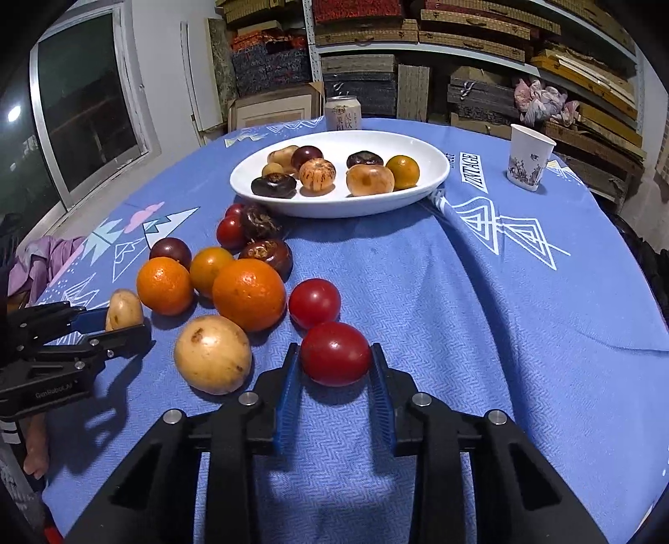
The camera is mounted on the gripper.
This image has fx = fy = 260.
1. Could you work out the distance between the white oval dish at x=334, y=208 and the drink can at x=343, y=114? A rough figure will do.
29 centimetres
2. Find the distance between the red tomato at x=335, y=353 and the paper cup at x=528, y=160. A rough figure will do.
35 centimetres
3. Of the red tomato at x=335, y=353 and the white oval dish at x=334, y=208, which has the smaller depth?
the red tomato
